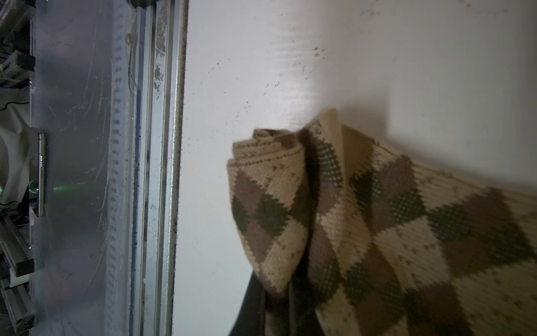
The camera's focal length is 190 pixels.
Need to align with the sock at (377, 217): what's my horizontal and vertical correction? 48 millimetres right; 28 millimetres up.
